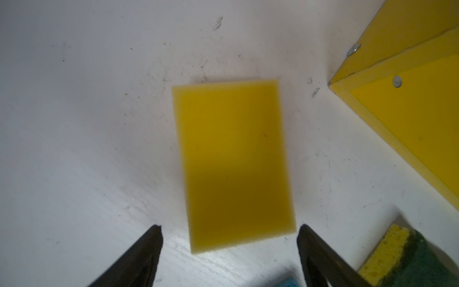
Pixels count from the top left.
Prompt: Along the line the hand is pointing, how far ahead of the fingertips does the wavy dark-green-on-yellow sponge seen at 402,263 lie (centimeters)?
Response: approx. 1.2 centimeters

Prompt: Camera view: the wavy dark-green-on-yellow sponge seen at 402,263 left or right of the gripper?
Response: right

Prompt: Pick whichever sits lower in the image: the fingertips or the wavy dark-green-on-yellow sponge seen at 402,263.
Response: the wavy dark-green-on-yellow sponge seen at 402,263

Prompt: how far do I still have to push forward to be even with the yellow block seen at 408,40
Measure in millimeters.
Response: approx. 40 millimeters

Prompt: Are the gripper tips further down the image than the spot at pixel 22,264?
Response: no

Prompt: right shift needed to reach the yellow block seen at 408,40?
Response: yes

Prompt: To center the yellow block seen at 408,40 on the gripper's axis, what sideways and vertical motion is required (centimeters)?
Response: right by 10.0 centimeters; up by 9.4 centimeters

